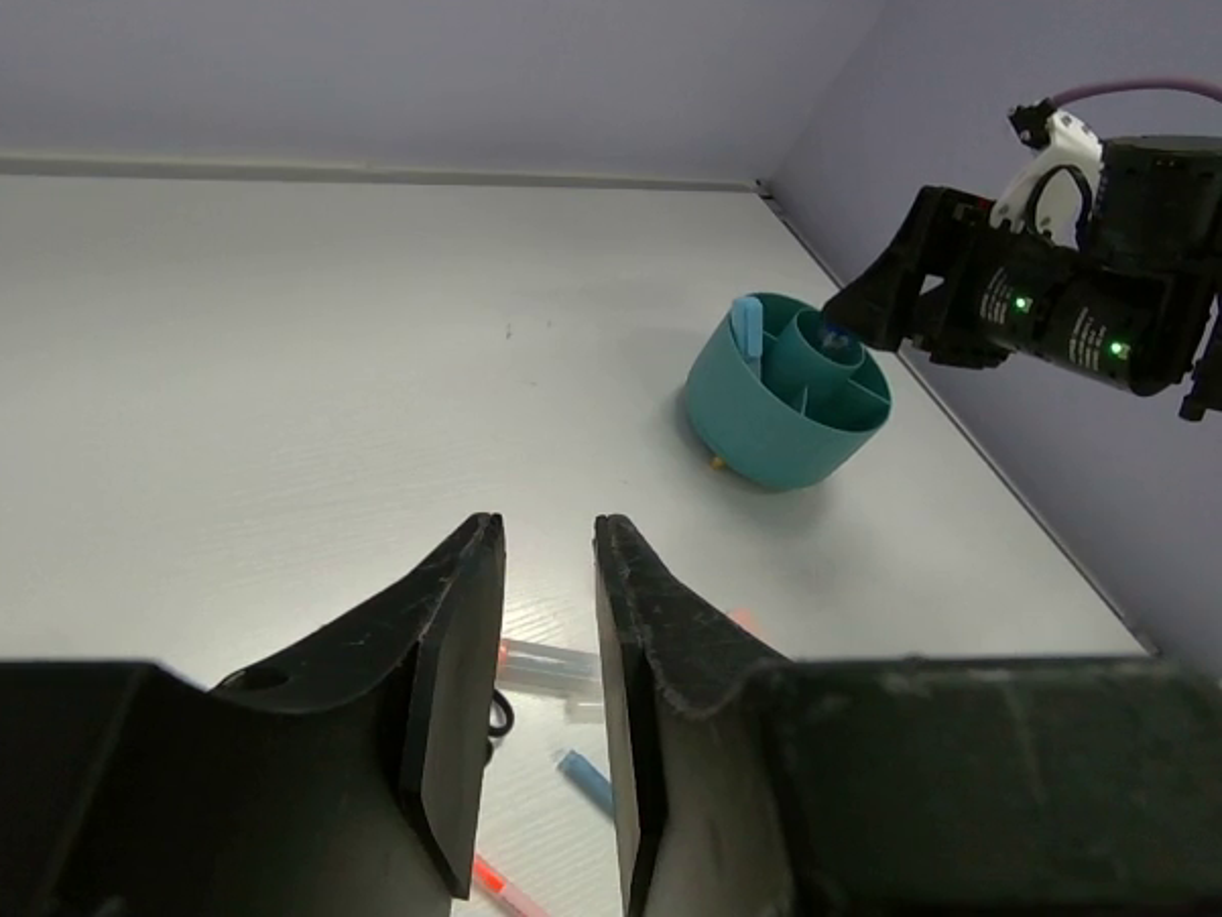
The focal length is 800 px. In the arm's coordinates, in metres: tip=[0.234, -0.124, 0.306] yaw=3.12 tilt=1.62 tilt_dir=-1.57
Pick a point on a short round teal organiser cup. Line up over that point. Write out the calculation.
Short round teal organiser cup: at (785, 417)
Spot straight below the gripper: (322, 889)
Offset right in the picture ~ 0.250 m
Offset up in the picture ~ 0.301 m
Picture right, in the arm's axes = (cos(yaw), sin(yaw)) = (cos(3.12), sin(3.12)) = (-1.000, 0.022)
Picture up, in the arm's axes = (-sin(yaw), cos(yaw)) = (-0.022, -1.000)
Move = offset right * picture right + offset up * picture up = 0.250 * (-1.000, 0.022) + 0.301 * (-0.022, -1.000) = (-0.257, -0.295) m
Target = tip + move = (0.234, -0.124) + (-0.257, -0.295) = (-0.023, -0.419) m
Length of the move = sqrt((-0.257)**2 + (-0.295)**2) = 0.391 m
Lined up to begin with (within 0.02 m)? 0.391 >= 0.02, so no
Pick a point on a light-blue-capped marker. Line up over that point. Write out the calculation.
Light-blue-capped marker: at (574, 763)
Spot straight below the gripper: (322, 889)
Offset right in the picture ~ 0.121 m
Offset up in the picture ~ 0.072 m
Picture right, in the arm's axes = (cos(yaw), sin(yaw)) = (cos(3.12), sin(3.12)) = (-1.000, 0.022)
Picture up, in the arm's axes = (-sin(yaw), cos(yaw)) = (-0.022, -1.000)
Move = offset right * picture right + offset up * picture up = 0.121 * (-1.000, 0.022) + 0.072 * (-0.022, -1.000) = (-0.123, -0.069) m
Target = tip + move = (0.234, -0.124) + (-0.123, -0.069) = (0.111, -0.193) m
Length of the move = sqrt((-0.123)**2 + (-0.069)**2) = 0.141 m
Lined up to begin with (within 0.02 m)? 0.141 >= 0.02, so no
